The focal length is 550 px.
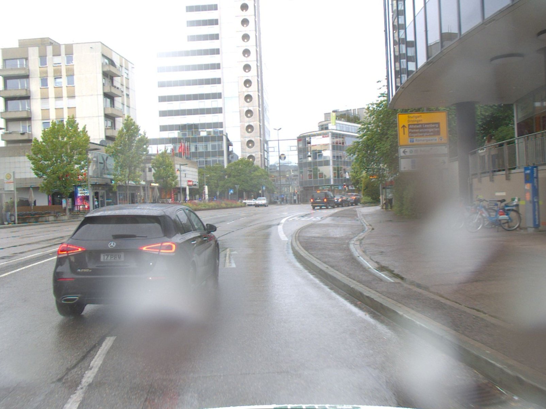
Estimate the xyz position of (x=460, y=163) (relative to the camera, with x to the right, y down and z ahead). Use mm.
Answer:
(9312, -1952, 27118)

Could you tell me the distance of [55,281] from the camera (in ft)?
20.9

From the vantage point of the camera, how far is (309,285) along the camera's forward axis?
9.57 m

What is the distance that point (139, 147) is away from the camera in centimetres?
6530

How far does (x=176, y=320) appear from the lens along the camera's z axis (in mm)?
6642

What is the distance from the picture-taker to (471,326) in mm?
5810

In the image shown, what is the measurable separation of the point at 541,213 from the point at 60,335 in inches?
590

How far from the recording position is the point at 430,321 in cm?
604

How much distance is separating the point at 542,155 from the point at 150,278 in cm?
1404

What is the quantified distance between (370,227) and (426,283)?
15.8 meters

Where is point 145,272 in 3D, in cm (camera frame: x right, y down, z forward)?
(-147, 75, 644)

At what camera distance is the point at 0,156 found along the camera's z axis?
65.3m

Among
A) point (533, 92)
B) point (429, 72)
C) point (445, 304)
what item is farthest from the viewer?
point (533, 92)

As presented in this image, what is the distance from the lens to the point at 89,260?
6.42 m

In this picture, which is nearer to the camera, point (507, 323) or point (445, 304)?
point (507, 323)

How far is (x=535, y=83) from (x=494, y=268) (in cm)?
1315

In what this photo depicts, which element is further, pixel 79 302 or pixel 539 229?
pixel 539 229

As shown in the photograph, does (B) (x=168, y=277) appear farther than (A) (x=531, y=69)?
No

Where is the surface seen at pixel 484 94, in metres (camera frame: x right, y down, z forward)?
(8.60, -4.24, 22.11)

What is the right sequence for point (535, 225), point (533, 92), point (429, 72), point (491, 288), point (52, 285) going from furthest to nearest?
1. point (533, 92)
2. point (429, 72)
3. point (535, 225)
4. point (491, 288)
5. point (52, 285)

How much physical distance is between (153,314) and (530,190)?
13.0 meters

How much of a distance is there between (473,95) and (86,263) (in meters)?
19.4

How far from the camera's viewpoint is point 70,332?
6.35 m
